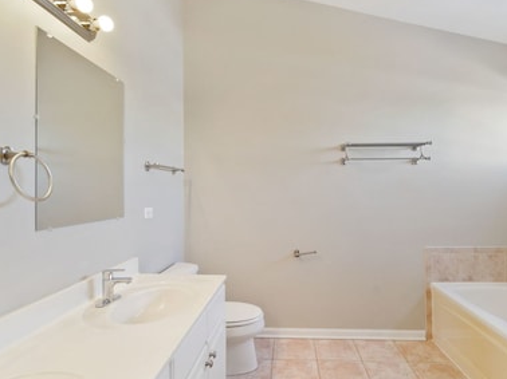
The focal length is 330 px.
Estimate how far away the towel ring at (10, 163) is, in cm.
105.3
